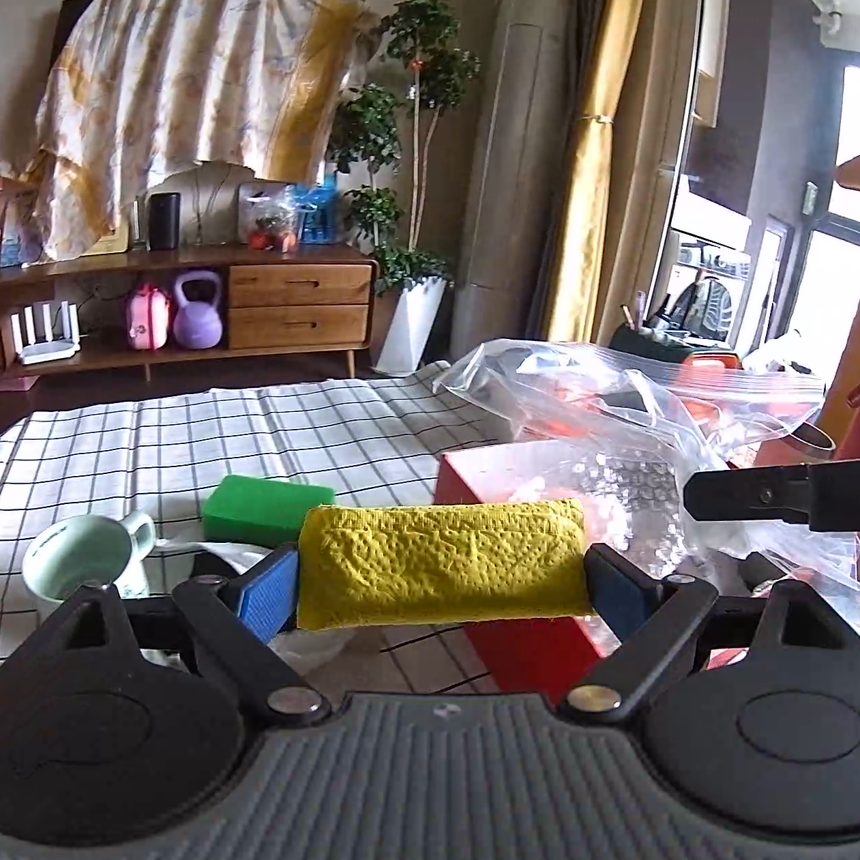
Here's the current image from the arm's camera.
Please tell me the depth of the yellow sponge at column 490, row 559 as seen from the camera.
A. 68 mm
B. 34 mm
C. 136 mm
C
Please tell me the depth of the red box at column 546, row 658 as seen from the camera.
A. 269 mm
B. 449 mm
A
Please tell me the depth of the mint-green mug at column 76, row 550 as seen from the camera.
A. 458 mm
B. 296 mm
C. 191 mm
B
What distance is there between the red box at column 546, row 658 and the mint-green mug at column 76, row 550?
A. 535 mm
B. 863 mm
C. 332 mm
C
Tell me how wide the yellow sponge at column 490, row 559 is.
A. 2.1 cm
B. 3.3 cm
B
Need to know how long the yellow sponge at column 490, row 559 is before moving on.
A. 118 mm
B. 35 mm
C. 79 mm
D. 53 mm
C
